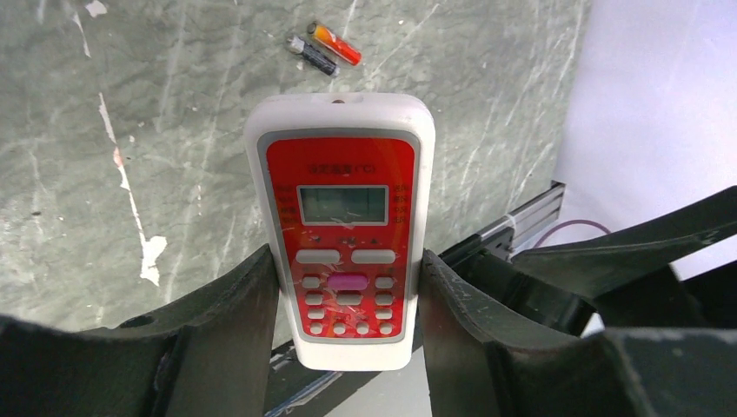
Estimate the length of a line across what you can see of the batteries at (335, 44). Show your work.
Actual span ≈ 4.2 cm
Opposite edges: (310, 26), (359, 62)
Apparent span = √((359 - 310)² + (62 - 26)²) = 61 px
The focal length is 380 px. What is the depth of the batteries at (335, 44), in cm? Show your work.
Distance = focal length × actual span / apparent span = 380 × 4.2 / 61 = 26.2 cm
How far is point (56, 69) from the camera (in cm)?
16.7
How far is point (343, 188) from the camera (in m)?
0.11
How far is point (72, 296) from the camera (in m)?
0.20
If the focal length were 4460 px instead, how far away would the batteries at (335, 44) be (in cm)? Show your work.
Distance = focal length × actual span / apparent span = 4460 × 4.2 / 61 = 307.1 cm
